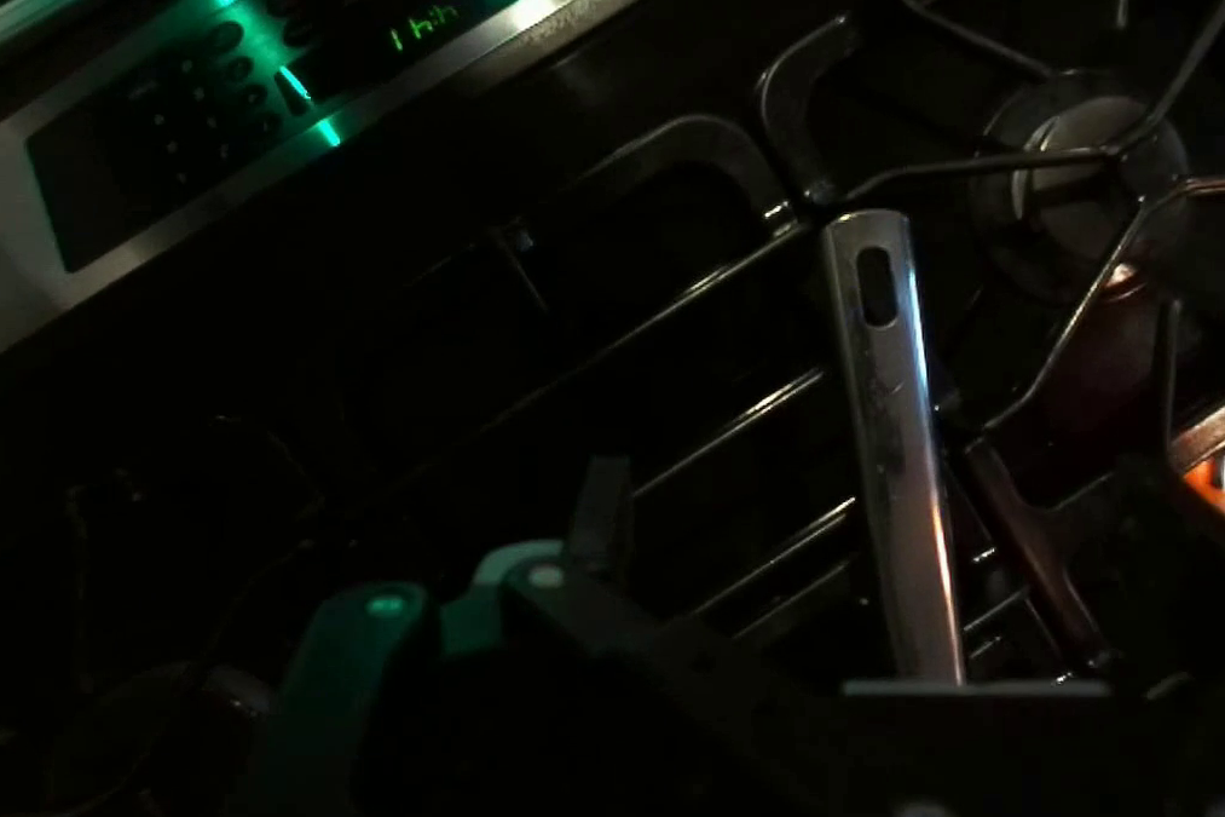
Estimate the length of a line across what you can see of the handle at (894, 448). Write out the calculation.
True size ≈ 2.4 cm
Edges: (857, 454), (936, 443)
Size in pixels = √((936 − 857)² + (454 − 443)²) = 80 px
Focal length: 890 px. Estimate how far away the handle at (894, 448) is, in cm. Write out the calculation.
Distance = focal length × true size / size in pixels = 890 × 2.4 / 80 = 26.7 cm
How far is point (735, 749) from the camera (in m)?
0.080
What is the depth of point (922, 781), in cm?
7.3
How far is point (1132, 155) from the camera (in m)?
0.338
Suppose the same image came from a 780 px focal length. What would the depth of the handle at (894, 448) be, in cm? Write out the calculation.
Distance = focal length × true size / size in pixels = 780 × 2.4 / 80 = 23.4 cm
